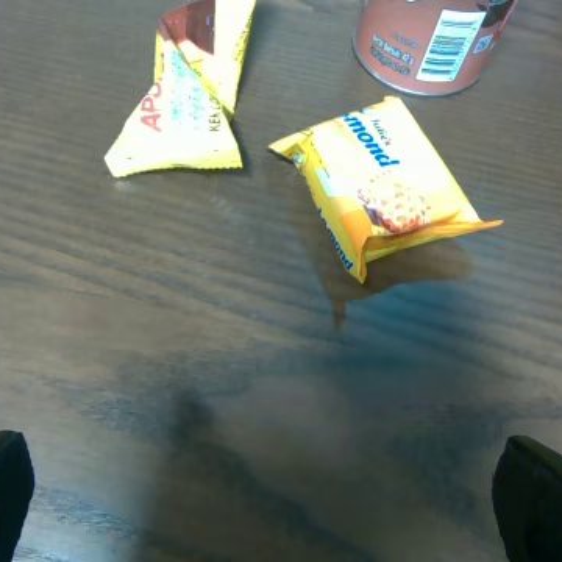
Question: If a scanner moves across this frame right to left, which of the yellow cheddar cheese puff packet at <205, 25> or the yellow snack packet at <392, 205> gets scanned earlier?
Answer: The yellow snack packet

Question: I want a half-size crop that excludes the yellow snack packet at <392, 205>. Which half do I discard, right or left?
Answer: Right

